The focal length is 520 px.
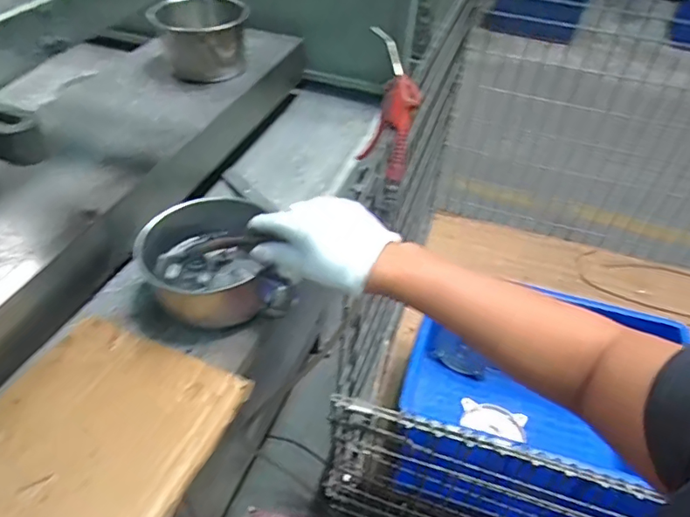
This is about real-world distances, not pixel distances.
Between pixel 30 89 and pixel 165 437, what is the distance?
89.6cm

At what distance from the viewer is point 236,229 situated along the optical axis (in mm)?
599

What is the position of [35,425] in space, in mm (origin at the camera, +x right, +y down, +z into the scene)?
(-277, 149, 466)

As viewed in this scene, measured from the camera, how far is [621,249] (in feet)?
5.26

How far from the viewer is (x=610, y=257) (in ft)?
5.17

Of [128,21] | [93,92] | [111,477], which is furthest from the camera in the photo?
[128,21]

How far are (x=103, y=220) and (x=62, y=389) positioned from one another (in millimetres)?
202

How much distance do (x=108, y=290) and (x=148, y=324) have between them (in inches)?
3.05

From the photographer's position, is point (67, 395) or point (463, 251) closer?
point (67, 395)

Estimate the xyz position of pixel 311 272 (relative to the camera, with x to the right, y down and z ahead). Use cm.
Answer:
(-3.0, 1.2, 46.1)

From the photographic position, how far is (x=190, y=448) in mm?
449

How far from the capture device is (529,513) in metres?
0.91

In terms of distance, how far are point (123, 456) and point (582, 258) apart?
1.46 meters

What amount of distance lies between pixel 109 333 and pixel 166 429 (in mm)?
141

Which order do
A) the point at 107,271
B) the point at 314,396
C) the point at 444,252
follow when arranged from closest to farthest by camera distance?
the point at 107,271 → the point at 314,396 → the point at 444,252

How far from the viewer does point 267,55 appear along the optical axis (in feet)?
2.99

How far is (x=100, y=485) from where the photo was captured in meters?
0.43

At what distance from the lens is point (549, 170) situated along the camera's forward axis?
5.063 feet

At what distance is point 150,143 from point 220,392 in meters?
0.38

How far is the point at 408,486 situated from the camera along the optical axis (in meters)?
0.98

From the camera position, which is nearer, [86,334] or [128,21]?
[86,334]

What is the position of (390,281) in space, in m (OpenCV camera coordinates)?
(0.039, 0.019, 0.438)

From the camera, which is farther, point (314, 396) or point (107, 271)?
point (314, 396)
